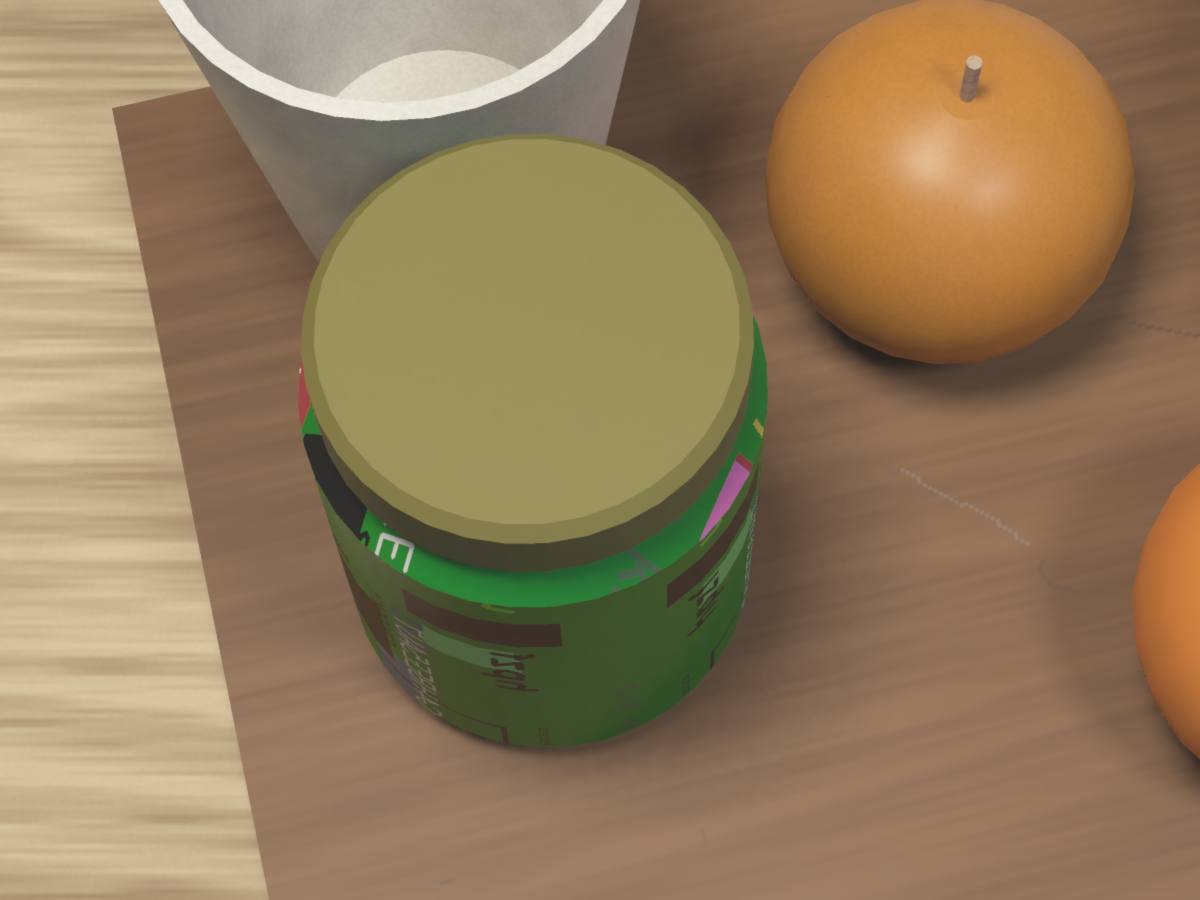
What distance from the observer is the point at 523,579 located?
0.355 meters

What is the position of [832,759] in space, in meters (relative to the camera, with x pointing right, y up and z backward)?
(0.039, -0.052, -0.426)

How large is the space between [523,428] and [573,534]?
1.6cm

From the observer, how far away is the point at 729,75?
0.477 metres

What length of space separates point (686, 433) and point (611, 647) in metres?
0.048

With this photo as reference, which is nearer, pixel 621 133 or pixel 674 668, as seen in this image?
pixel 674 668

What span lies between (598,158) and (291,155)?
60 mm

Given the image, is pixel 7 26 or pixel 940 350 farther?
pixel 7 26

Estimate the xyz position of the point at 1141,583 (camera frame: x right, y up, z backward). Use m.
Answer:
(0.085, -0.021, -0.402)

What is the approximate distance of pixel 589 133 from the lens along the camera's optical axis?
0.414 metres

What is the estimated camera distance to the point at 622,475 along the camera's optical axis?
342 millimetres

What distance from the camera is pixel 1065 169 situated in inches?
16.10

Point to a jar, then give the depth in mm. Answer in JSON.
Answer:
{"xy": [537, 434], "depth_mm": 345}

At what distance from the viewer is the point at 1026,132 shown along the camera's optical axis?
1.337ft

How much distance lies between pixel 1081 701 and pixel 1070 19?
0.134m

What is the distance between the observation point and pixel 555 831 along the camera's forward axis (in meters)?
0.422

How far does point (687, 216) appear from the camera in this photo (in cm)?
35.7

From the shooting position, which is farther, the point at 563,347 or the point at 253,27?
the point at 253,27
